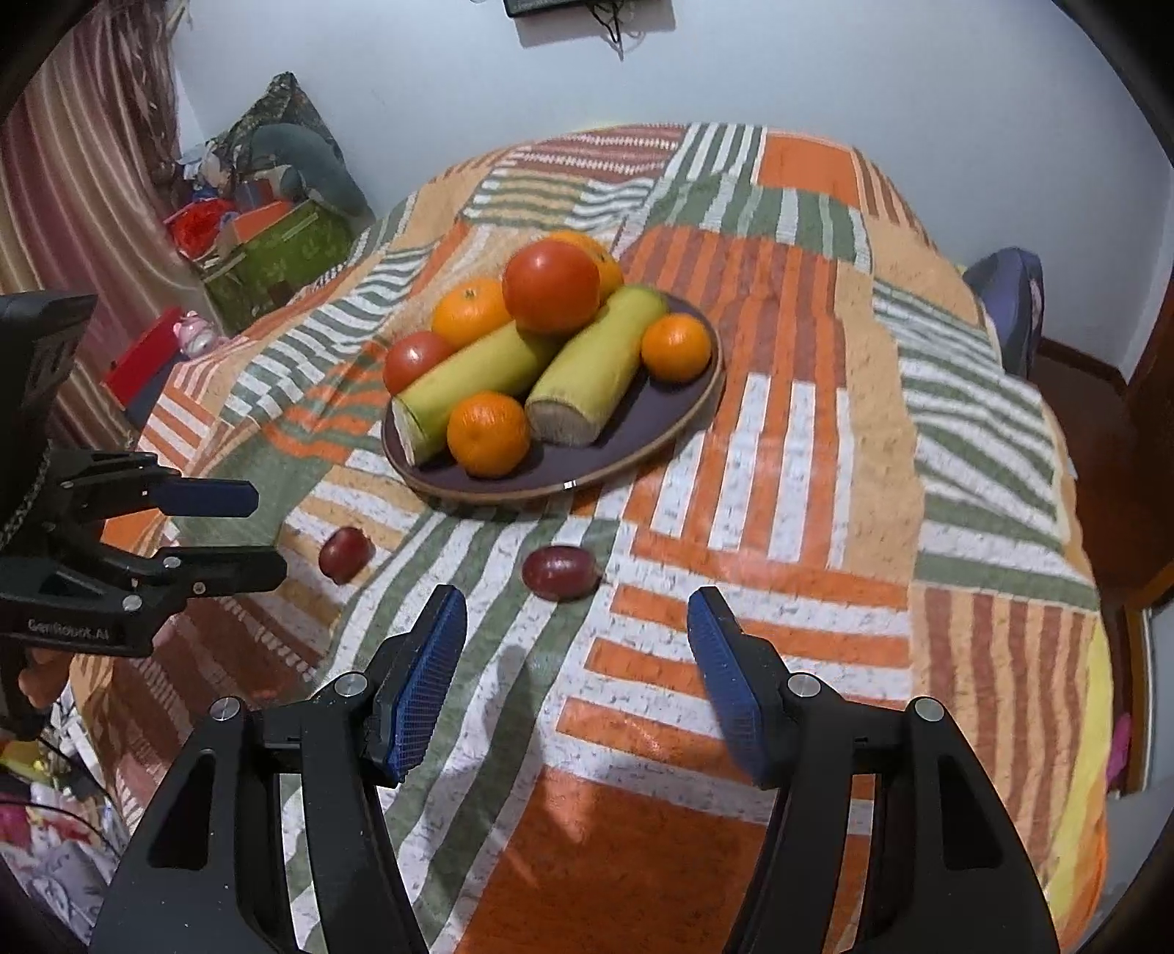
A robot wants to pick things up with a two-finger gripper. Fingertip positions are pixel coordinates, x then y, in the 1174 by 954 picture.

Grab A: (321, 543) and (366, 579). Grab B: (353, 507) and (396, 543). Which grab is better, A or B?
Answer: A

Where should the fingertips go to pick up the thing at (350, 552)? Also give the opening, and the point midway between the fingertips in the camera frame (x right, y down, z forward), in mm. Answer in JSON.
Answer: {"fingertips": [[312, 535], [390, 576]], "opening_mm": 64, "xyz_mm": [-110, 33, 199]}

